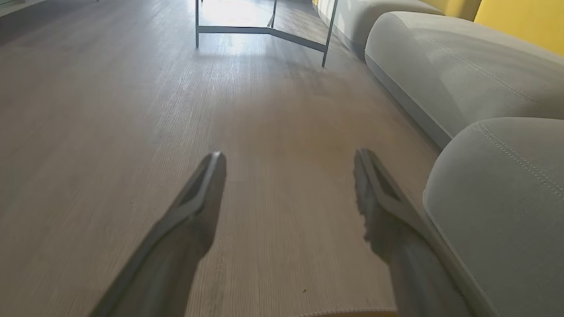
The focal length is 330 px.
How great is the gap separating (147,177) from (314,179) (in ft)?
1.506

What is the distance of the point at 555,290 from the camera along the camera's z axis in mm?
439

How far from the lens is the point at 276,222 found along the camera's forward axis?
32.05 inches

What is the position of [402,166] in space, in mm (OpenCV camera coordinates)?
(395, 25, 1059)

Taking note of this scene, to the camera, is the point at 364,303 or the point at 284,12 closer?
the point at 364,303

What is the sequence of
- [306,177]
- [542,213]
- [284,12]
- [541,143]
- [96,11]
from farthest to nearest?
[284,12]
[96,11]
[306,177]
[541,143]
[542,213]

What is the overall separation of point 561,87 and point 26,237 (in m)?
1.343

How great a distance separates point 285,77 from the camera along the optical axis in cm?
157.2

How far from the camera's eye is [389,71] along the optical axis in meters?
1.463

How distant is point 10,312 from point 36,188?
34.0 centimetres

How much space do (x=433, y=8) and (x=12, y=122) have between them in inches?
84.00

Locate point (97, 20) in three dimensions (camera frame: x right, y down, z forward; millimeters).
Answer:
(-1182, -880, 2011)

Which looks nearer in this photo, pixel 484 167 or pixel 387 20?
pixel 484 167

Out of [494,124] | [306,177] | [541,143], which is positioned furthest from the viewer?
[306,177]

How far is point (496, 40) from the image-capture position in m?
1.156

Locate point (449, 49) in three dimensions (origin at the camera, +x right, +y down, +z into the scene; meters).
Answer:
(0.601, -0.391, 1.092)

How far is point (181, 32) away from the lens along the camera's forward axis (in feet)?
6.485

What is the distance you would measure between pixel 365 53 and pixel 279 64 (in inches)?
19.65

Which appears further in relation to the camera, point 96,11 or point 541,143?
point 96,11

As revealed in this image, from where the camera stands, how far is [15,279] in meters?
0.638

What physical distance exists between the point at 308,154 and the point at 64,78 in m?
1.052

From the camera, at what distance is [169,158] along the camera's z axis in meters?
0.978

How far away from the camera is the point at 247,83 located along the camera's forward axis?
58.04 inches
